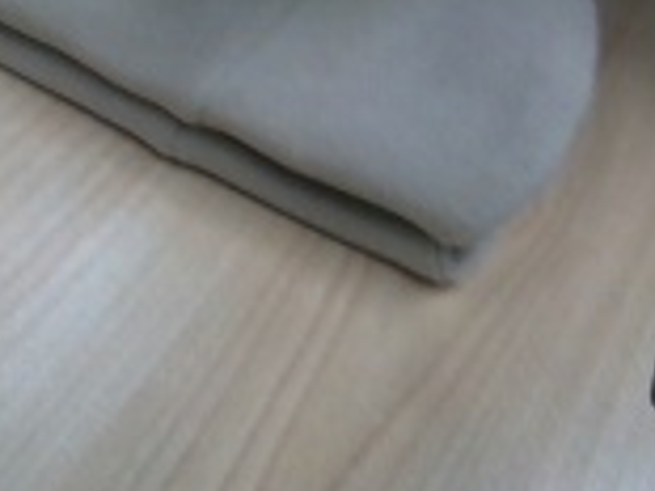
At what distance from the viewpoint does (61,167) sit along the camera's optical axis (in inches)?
6.79

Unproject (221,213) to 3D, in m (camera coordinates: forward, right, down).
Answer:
(0.173, -0.020, -0.006)

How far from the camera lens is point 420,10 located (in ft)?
0.600

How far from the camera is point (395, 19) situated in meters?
0.182

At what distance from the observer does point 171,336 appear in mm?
153

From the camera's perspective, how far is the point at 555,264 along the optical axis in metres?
0.183

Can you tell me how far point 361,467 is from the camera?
0.146 meters

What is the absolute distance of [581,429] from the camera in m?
0.160

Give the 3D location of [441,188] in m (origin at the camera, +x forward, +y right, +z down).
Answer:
(0.168, 0.019, -0.010)

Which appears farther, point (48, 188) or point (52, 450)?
point (48, 188)

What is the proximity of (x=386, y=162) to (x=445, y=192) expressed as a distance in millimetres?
11

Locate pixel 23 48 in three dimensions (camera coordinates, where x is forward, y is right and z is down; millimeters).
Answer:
(186, -64, -42)

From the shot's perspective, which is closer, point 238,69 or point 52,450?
point 52,450

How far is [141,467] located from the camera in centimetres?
13.7

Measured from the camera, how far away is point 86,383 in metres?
0.144

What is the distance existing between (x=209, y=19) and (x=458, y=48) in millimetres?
48

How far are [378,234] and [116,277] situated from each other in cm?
4.9

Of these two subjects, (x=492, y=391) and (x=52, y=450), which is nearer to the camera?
(x=52, y=450)

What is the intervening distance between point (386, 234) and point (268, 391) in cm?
4.0

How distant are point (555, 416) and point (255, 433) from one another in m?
0.050
